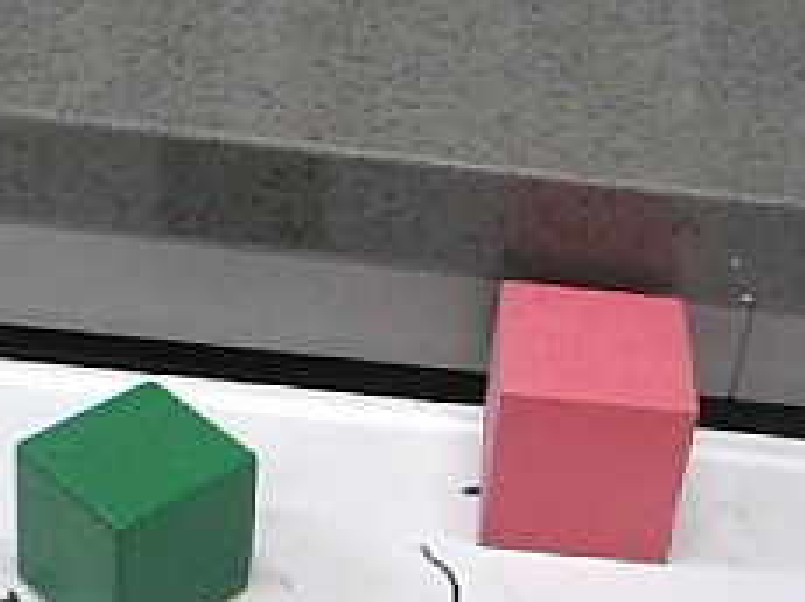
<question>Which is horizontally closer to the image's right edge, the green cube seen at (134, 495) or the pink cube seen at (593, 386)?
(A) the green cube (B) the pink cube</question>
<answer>B</answer>
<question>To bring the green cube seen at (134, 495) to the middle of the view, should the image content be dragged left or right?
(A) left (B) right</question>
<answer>B</answer>
